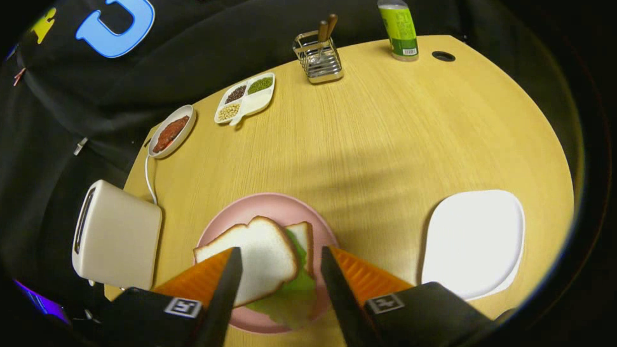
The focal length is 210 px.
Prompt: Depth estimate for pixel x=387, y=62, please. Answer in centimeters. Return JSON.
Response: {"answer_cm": 36.7}

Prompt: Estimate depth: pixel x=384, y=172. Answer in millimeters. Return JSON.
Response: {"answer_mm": 248}

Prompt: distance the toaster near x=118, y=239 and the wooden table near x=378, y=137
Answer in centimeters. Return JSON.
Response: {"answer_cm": 45.4}

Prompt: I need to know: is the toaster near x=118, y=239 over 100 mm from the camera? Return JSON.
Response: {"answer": true}

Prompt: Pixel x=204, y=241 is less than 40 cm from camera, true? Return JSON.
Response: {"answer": true}

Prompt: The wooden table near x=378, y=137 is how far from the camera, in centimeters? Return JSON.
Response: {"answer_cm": 27.8}

